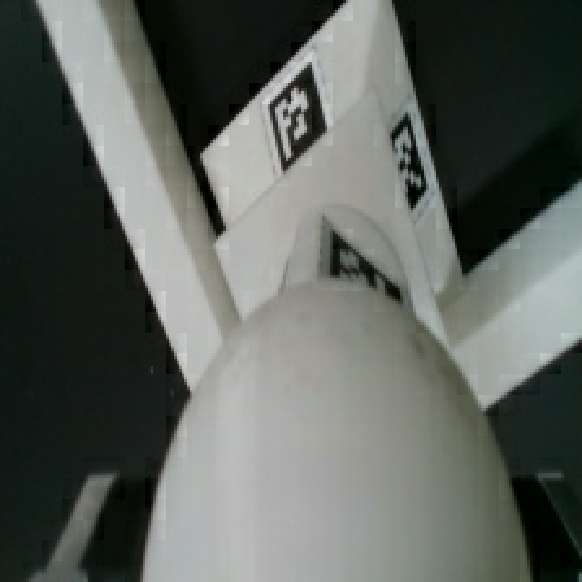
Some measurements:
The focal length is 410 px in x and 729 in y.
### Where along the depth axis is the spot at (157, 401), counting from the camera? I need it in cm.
Approximately 21.3 centimetres

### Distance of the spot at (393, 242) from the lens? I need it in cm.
Approximately 12.3 centimetres

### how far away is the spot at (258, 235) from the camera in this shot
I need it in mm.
Approximately 127 millimetres

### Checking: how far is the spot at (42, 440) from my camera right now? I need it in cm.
Approximately 22.2 centimetres

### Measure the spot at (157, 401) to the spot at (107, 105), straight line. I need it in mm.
Approximately 93 millimetres

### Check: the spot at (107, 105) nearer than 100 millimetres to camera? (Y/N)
N

